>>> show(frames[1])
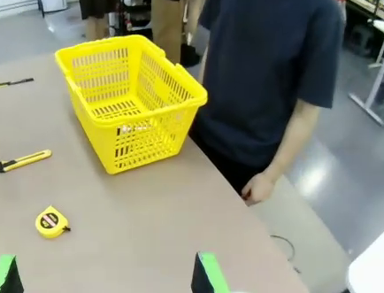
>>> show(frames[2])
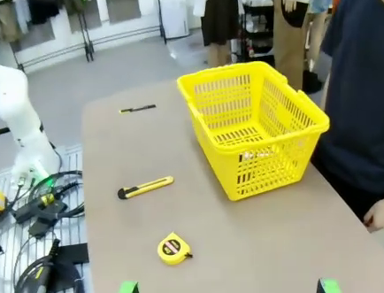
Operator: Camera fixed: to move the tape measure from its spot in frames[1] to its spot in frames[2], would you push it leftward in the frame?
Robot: No.
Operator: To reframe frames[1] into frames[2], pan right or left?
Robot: Left.
